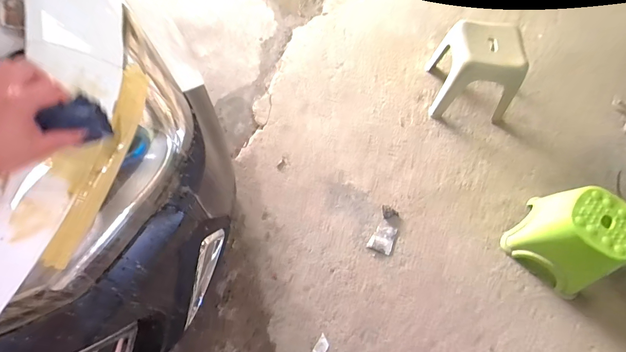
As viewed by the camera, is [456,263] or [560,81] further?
[560,81]

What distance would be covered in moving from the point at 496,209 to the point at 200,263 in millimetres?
1141

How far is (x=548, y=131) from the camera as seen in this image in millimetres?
1491

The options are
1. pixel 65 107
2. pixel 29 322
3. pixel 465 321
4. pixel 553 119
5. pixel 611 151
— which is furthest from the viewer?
pixel 553 119

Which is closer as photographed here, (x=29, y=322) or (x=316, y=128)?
(x=29, y=322)

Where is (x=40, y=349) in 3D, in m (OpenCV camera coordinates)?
(-0.384, 0.245, 0.488)

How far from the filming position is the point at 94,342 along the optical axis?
1.837 feet

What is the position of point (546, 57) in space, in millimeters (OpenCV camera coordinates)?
(1142, -577, 1689)

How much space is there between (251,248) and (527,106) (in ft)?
4.632

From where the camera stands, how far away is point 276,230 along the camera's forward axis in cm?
131.1

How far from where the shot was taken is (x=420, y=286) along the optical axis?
122.7 centimetres

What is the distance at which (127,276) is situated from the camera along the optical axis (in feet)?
1.904

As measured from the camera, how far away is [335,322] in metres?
1.169

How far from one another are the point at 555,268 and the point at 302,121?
109.0 cm

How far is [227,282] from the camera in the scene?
1.216 meters

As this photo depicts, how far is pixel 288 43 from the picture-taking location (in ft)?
5.930

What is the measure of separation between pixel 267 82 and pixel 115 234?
1228 millimetres

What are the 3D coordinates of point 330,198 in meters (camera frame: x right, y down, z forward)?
(0.071, 0.091, 1.378)

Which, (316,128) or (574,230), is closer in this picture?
(574,230)

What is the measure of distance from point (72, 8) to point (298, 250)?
0.974 meters

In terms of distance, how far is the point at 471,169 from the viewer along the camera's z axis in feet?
4.791

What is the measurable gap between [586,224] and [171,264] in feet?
3.833

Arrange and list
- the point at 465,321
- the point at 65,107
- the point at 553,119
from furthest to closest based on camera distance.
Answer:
the point at 553,119, the point at 465,321, the point at 65,107
